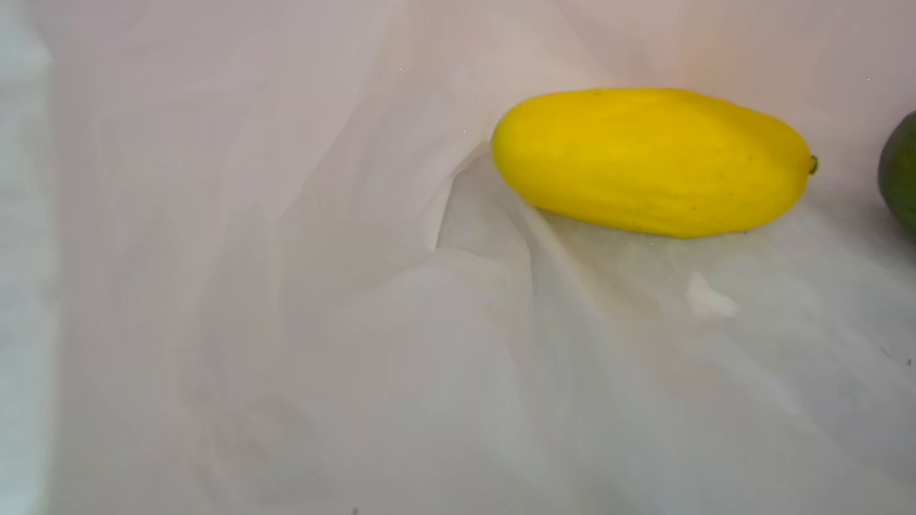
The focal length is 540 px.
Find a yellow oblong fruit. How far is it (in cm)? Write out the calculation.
Position in the image: (648, 161)
Endpoints: (493, 141), (809, 178)
Size in the image = sqrt((809 - 493)**2 + (178 - 141)**2) = 318 px
Actual size ~ 11.5 cm
Distance from the camera = focal length * actual size / size in the image = 540 * 11.5 / 318 = 19.5 cm
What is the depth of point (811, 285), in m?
0.208
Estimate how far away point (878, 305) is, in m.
0.200
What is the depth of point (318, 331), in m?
0.218
